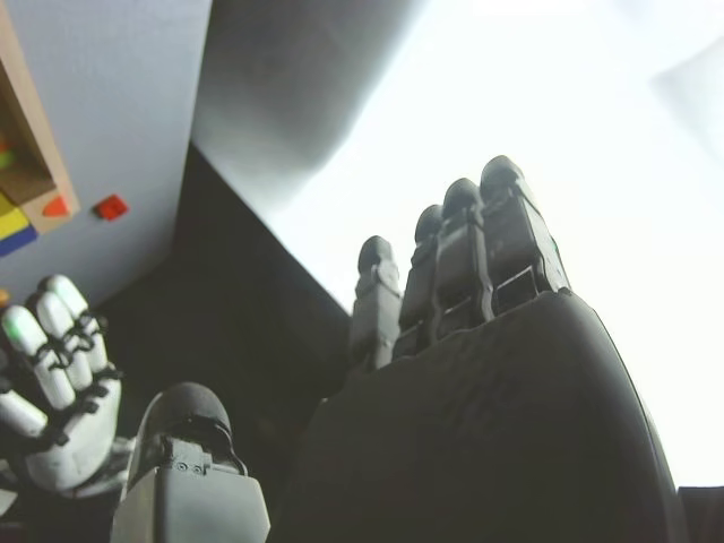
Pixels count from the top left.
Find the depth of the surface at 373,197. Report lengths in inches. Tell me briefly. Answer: Somewhere near 21.2in.
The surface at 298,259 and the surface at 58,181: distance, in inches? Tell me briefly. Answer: 17.1in
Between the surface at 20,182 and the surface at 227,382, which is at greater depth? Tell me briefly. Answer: It's the surface at 227,382.
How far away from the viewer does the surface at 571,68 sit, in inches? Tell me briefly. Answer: I'd say 13.3in.
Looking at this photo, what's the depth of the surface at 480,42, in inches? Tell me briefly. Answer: Estimated at 14.1in.
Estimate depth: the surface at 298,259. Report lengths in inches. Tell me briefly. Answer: 27.8in, roughly.
